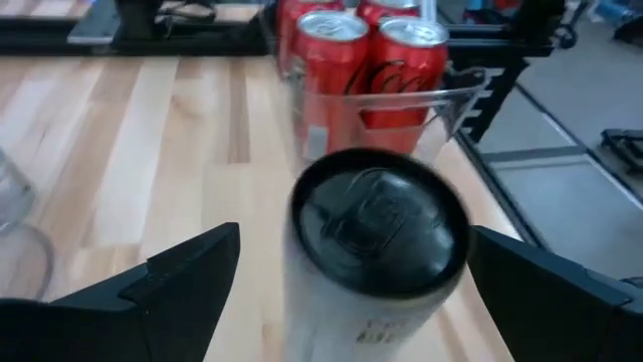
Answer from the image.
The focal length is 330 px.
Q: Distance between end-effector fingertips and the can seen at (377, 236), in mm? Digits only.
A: 14
